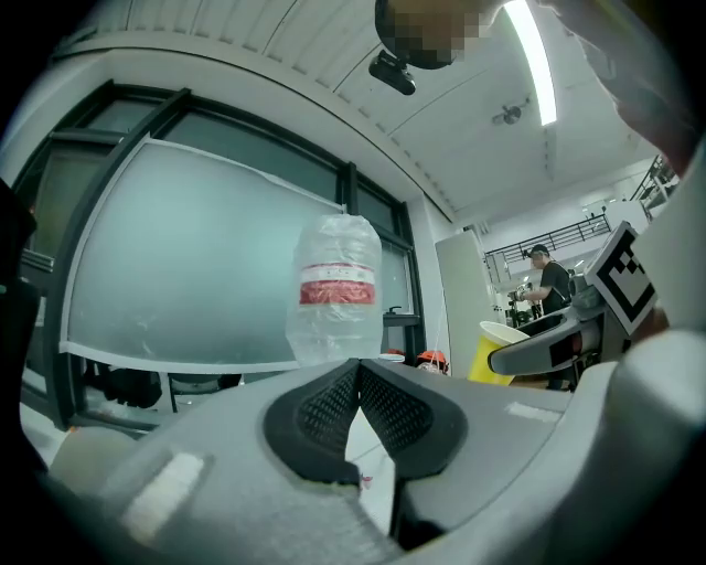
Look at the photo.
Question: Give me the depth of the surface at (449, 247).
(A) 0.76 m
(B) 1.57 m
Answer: B

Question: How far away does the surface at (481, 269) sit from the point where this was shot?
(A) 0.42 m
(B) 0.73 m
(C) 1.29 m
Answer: C

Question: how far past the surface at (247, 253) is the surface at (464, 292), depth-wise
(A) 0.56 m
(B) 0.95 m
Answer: A

